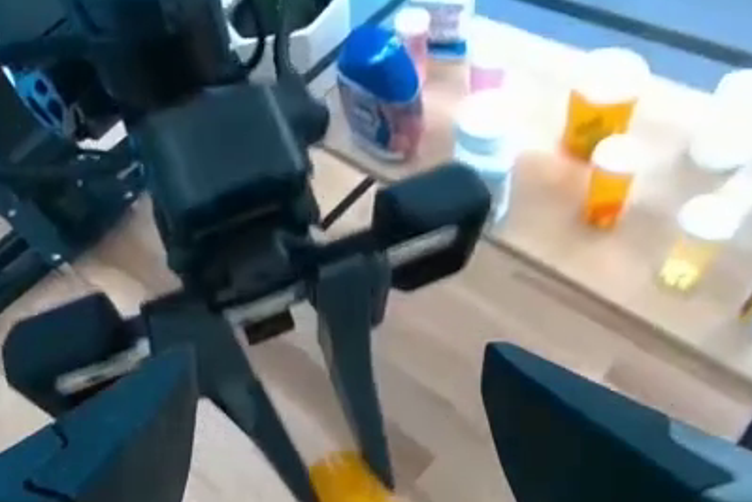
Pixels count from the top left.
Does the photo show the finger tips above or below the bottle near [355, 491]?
Above
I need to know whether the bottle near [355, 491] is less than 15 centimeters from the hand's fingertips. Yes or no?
Yes
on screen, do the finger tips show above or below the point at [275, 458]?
Above
